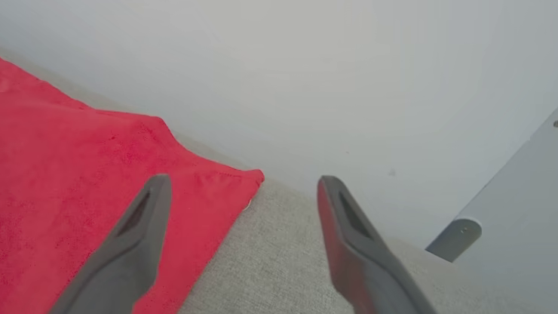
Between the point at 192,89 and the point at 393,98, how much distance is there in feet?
0.868

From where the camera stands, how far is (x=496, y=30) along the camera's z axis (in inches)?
15.01

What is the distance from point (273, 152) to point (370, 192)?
0.145 meters

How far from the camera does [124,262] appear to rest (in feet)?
0.243

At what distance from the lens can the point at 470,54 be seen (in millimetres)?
399

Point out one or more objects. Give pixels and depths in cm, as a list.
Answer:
- pale wall [286, 1]: 41.9 cm

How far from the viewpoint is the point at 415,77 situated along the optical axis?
1.401 feet

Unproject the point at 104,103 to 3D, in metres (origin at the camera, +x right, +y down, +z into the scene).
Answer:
(-0.185, -0.058, 0.377)

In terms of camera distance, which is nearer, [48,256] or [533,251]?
[48,256]

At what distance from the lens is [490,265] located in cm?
61.6

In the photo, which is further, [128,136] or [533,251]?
[533,251]

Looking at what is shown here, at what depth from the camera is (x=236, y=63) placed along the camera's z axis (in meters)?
0.476

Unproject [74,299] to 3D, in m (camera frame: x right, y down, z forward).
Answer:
(-0.036, 0.025, 0.063)

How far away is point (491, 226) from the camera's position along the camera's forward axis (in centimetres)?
57.7

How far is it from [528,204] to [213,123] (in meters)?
0.451

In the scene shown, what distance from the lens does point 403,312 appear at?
2.81 inches

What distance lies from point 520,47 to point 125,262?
42.9cm
